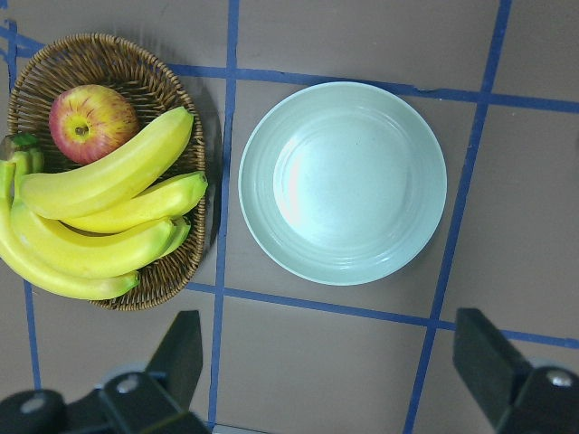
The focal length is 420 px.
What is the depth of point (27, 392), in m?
0.094
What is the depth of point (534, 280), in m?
0.427
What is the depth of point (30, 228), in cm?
39.8
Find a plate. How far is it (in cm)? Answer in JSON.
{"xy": [342, 180], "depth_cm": 41.7}
